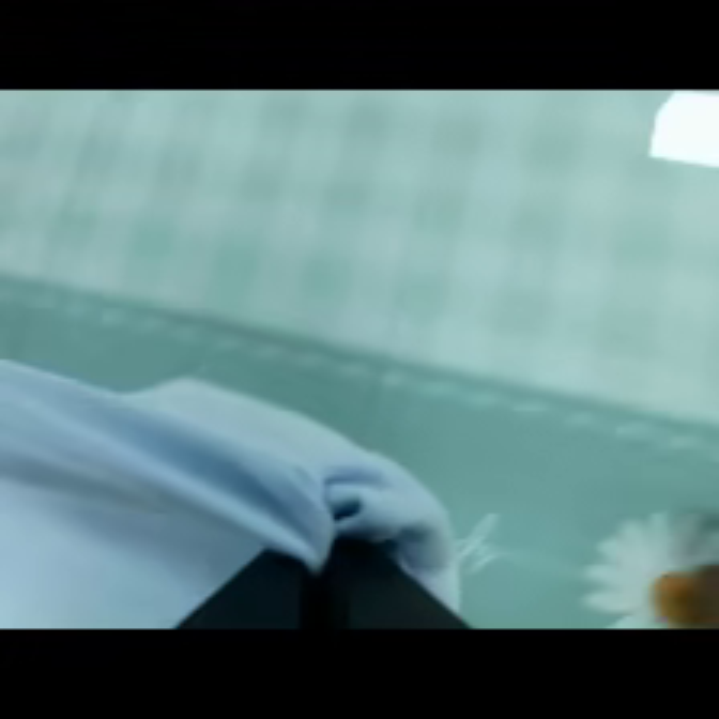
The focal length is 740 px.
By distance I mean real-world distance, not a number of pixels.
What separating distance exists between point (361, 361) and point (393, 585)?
45.8cm

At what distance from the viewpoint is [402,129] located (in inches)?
25.84

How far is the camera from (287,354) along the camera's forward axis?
61.3 cm

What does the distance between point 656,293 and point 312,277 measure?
0.276 m

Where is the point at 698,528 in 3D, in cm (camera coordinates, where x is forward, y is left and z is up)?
(53.0, -27.7, -9.2)

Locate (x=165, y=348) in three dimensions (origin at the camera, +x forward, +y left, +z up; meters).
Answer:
(0.628, 0.125, 0.044)

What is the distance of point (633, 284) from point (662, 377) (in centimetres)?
8.0

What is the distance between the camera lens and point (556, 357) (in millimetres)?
578

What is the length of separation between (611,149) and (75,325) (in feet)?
1.585

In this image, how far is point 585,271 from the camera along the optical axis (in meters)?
0.596

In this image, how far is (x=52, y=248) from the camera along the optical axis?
2.192 feet

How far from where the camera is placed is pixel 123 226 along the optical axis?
2.182 feet

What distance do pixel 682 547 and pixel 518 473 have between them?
0.403ft

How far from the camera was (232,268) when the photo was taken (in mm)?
642

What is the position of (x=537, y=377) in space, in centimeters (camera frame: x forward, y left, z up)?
(57.5, -17.6, 1.7)

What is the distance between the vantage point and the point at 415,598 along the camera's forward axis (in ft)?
0.469

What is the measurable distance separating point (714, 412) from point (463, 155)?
0.960 feet

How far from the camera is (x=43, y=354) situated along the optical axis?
64.1 centimetres
